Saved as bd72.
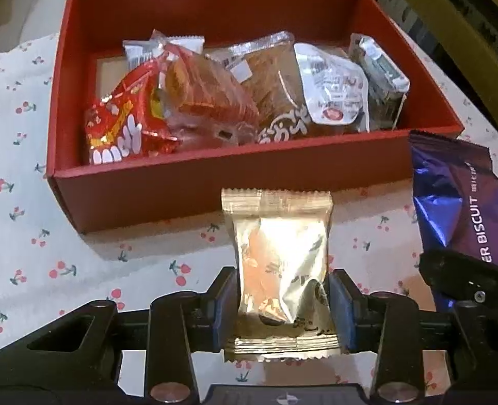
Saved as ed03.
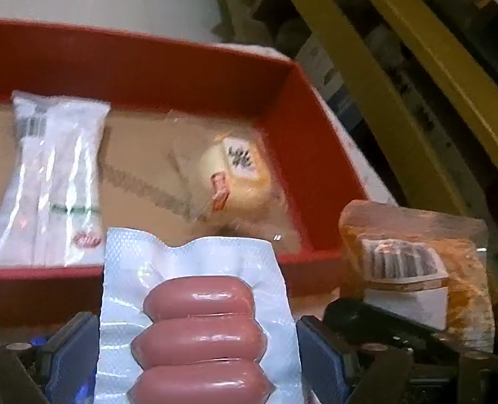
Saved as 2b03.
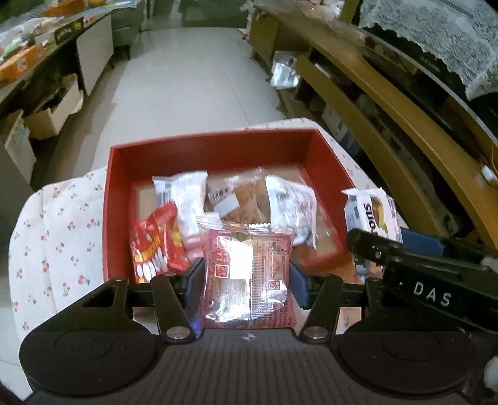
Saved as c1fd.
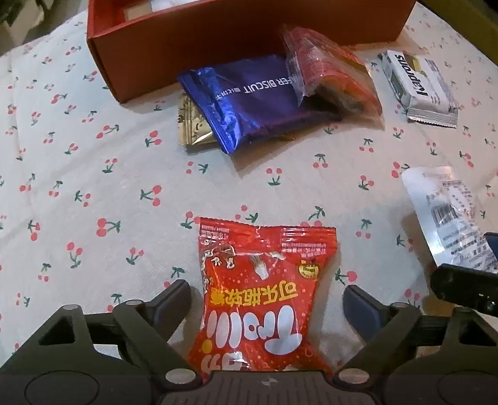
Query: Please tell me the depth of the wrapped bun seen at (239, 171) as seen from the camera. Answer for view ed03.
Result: 31.5 cm
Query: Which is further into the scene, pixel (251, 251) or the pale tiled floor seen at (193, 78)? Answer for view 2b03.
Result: the pale tiled floor seen at (193, 78)
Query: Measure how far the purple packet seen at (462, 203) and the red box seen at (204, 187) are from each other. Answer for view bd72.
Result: 14.6 cm
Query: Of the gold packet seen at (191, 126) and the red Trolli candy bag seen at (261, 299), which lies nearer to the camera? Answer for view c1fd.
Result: the red Trolli candy bag
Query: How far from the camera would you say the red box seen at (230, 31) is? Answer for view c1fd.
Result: 19.1 cm
